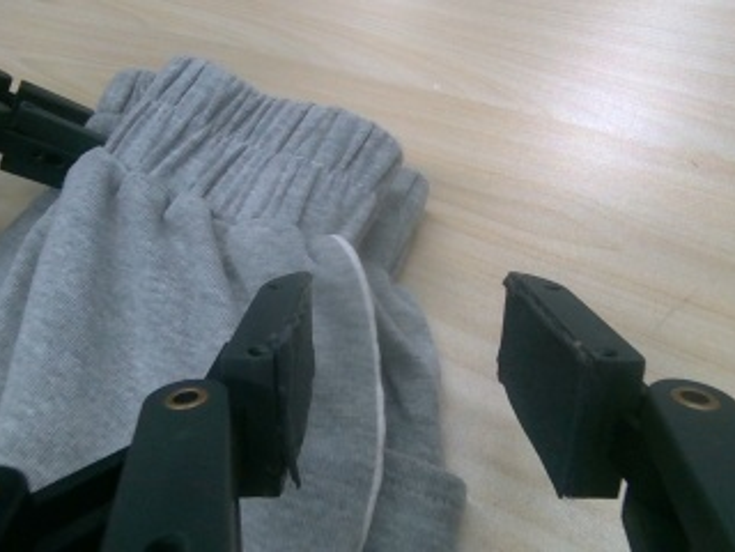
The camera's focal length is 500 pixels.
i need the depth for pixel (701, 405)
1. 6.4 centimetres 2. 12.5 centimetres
1. 6.4 centimetres
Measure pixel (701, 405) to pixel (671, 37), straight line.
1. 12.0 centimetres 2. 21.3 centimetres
2. 21.3 centimetres
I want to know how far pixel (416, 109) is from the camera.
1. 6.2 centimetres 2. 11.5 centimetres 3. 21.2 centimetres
3. 21.2 centimetres
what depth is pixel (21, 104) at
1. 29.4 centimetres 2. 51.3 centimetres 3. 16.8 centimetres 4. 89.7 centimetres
3. 16.8 centimetres
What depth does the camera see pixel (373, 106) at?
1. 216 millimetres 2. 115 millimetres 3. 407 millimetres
1. 216 millimetres
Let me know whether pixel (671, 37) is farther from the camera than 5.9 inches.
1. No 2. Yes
2. Yes
